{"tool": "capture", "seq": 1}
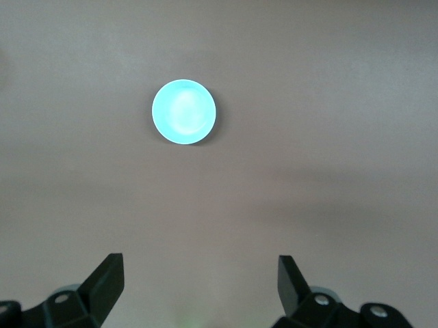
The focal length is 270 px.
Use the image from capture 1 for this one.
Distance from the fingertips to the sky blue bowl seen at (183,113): 41.3 centimeters.
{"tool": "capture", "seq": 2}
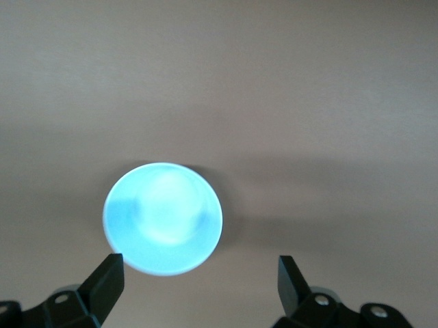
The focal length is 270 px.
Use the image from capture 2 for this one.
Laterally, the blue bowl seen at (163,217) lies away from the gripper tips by 5.5 centimeters to the left.
